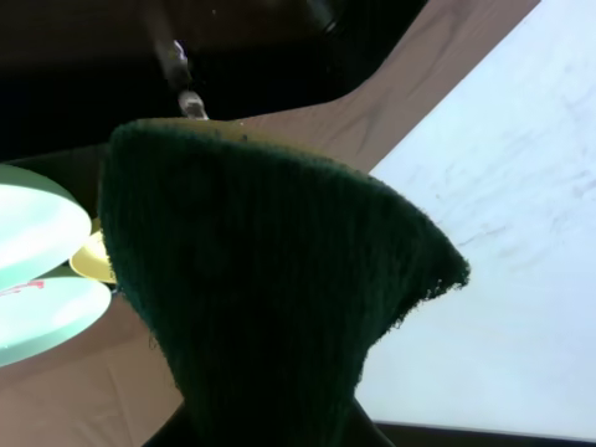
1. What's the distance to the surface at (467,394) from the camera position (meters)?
0.495 meters.
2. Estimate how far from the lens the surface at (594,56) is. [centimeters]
28.8 centimeters.
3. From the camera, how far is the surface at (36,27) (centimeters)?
15.0 centimeters.
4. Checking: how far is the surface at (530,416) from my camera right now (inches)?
16.6 inches.
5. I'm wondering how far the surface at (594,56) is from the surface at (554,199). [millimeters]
107 millimeters.
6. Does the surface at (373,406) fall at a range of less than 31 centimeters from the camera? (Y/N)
N.
